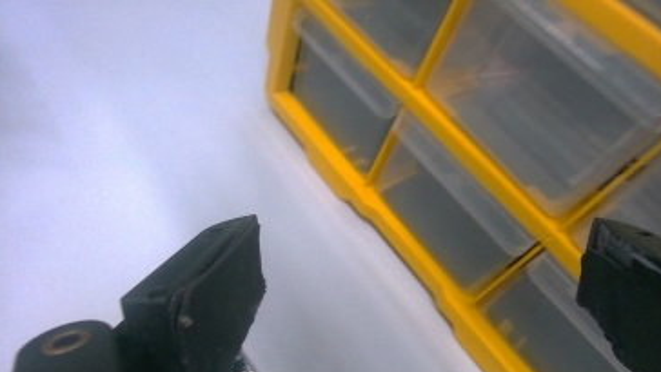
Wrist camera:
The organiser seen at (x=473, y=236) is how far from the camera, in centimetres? 25.9 centimetres
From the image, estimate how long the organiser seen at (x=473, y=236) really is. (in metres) 0.107 metres
